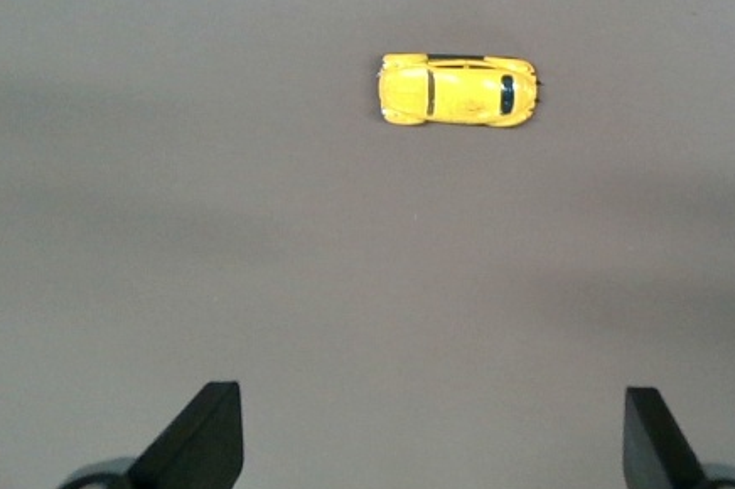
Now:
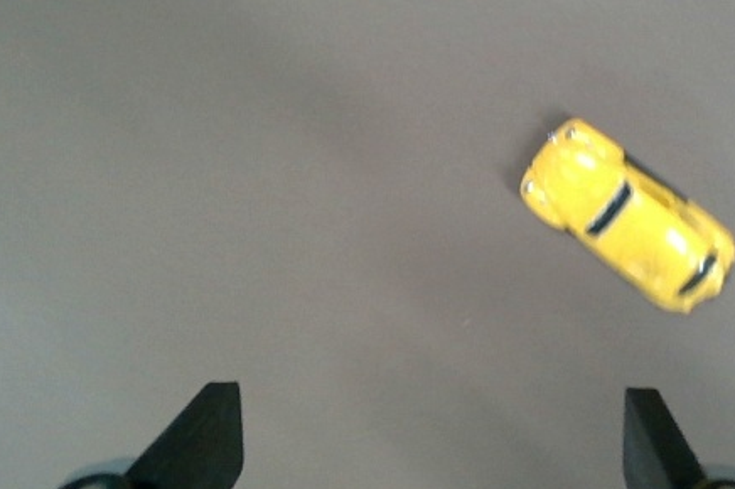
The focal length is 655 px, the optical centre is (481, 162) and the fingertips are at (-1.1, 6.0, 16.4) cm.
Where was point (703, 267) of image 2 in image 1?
[505, 85]
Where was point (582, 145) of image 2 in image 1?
[398, 67]
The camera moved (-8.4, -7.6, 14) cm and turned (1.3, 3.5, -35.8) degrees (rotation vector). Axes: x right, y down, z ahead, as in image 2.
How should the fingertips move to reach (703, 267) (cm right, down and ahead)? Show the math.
Same point in image 1: (505, 85)
Lens distortion: small
Corrected for the turn = (505, 85) rotated by (-1.3, -3.5, 35.8) degrees = (503, 116)
Parallax in x = 503 - 703 = -200 px
Pixels from centre = 503 - 481 = 22 px
Depth = (focal length * move right - pixels from centre * move ahead) / parallax = (655 * (-8.4) - 22 * 14) / (-200) = (-5502 - 308) / (-200) = -5810 / (-200) = 29.1 cm
Right of the camera = (x - centre x) * depth / focal length = (703 - 481) * 29.1 / 655 = 9.9 cm
Down from the camera = (y - centre y) * depth / focal length = (267 - 162) * 29.1 / 655 = 4.7 cm
From the fingertips = (right, down, depth) - fingertips = (9.9, 4.7, 29.1) - (-1.1, 6.0, 16.4) = (11.0, -1.3, 12.7) cm
If I closed now, would that point be between the fingertips? no
